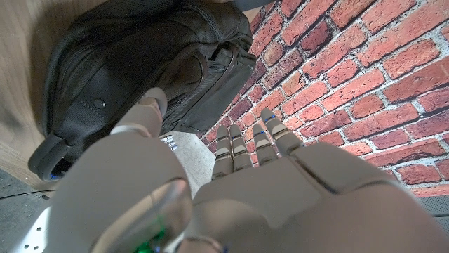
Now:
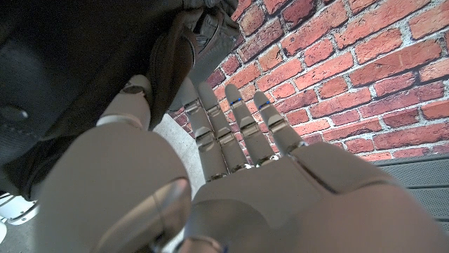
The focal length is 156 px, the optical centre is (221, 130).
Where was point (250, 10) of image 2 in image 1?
[271, 45]
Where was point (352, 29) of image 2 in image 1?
[375, 47]
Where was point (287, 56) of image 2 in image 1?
[309, 80]
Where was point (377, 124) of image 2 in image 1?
[438, 146]
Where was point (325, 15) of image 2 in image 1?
[342, 39]
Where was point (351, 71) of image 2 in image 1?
[384, 87]
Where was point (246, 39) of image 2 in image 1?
[269, 69]
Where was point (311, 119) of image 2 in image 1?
[347, 141]
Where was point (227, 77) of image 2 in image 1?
[254, 104]
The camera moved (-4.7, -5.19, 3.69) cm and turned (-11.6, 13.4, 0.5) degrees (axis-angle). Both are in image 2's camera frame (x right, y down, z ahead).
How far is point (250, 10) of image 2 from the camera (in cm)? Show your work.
In image 1: (271, 45)
Lens distortion: small, but non-square pixels can throw off triangulation
Depth ≈ 53.2 cm
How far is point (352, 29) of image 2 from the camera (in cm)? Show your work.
In image 1: (375, 47)
Lens distortion: small, but non-square pixels can throw off triangulation
Depth ≈ 44.7 cm
